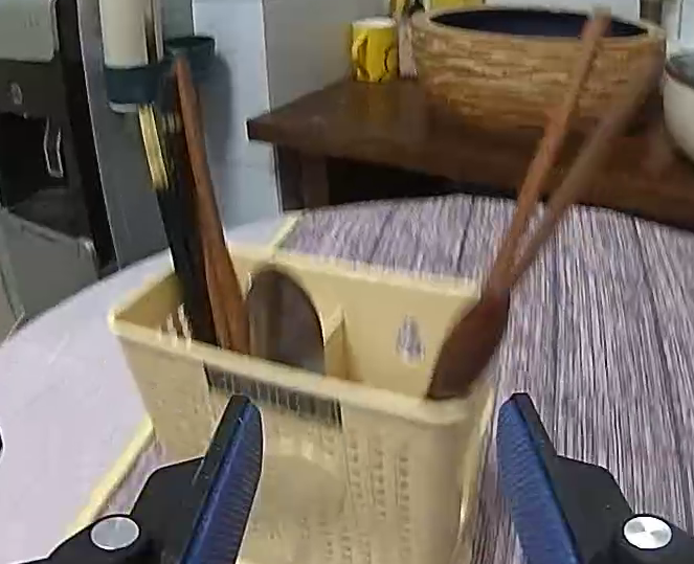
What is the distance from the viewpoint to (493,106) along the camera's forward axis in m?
0.798

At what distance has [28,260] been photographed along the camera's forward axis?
1.132m

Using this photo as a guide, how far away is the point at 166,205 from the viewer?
265 mm

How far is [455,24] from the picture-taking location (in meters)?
0.996

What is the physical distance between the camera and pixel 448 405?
0.187 m

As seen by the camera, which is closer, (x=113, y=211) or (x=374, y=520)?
(x=374, y=520)

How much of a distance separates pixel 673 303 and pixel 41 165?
3.258ft

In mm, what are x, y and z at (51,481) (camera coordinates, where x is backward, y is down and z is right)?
(-358, 126, -184)

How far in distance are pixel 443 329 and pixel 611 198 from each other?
0.554m

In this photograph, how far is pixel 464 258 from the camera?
0.560 m

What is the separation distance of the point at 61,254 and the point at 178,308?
34.81 inches

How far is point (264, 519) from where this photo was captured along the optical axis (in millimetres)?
267

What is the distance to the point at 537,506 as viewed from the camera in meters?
0.094

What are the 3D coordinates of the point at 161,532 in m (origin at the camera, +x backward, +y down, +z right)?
(-0.084, 0.036, -0.026)

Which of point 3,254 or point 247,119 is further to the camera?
point 3,254

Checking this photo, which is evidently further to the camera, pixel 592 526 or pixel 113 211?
pixel 113 211

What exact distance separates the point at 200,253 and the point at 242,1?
0.817 m

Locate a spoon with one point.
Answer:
[285, 321]
